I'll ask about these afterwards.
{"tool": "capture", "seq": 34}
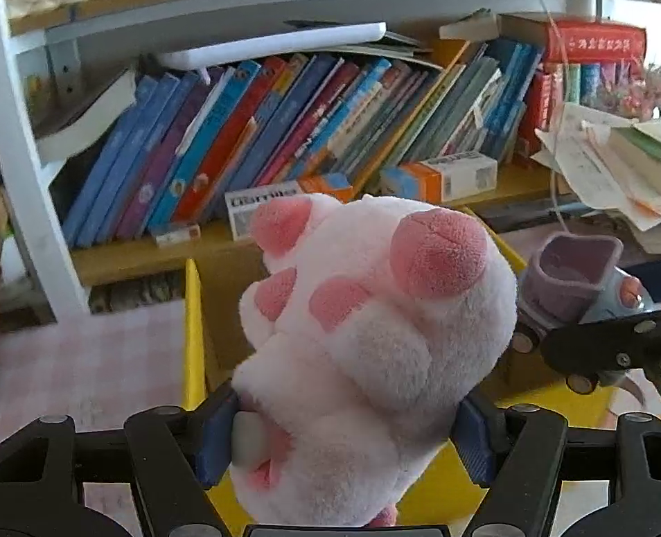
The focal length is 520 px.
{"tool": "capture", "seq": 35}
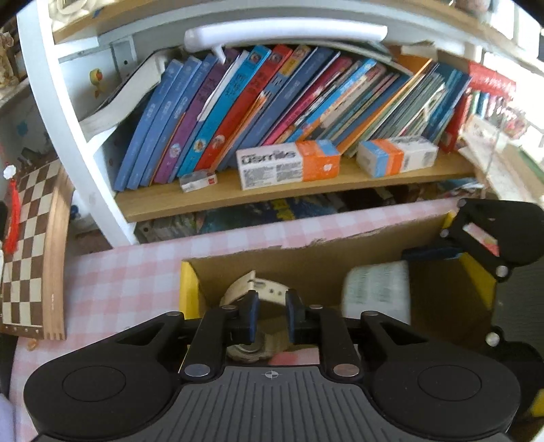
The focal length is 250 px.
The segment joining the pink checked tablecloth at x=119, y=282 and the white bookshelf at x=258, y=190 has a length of 9.3 inches.
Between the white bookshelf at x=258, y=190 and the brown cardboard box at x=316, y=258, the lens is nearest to the brown cardboard box.
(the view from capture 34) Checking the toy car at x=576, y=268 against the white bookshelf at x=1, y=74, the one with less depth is the toy car.
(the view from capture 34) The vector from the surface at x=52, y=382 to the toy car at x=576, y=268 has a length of 18.3 inches.
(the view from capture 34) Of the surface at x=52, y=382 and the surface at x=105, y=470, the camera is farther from the surface at x=52, y=382.
